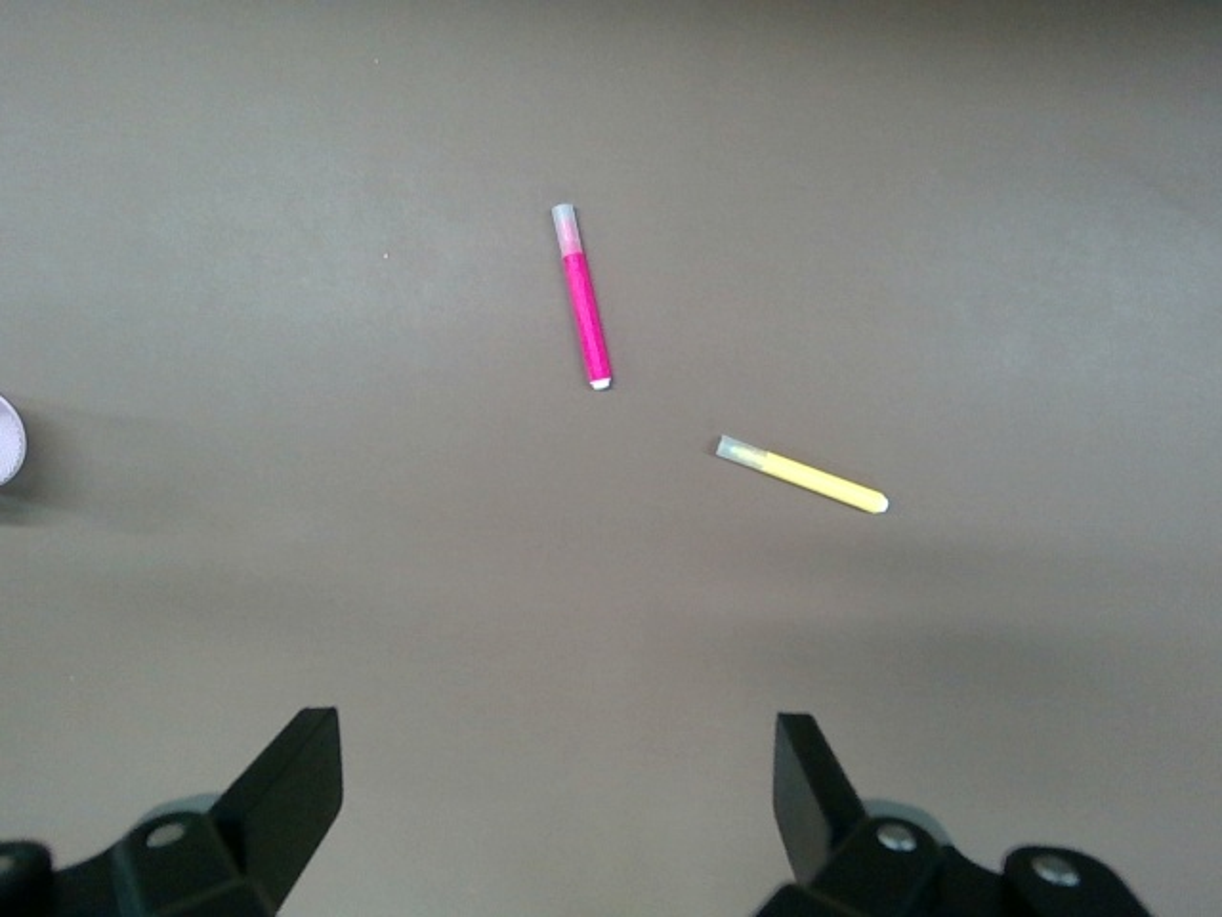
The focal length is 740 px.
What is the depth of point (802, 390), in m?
0.545
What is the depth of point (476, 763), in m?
0.593
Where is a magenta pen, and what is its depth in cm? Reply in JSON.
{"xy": [566, 220], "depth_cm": 52.9}
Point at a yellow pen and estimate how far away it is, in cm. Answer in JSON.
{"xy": [753, 457], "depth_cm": 54.5}
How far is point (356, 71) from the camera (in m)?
0.528
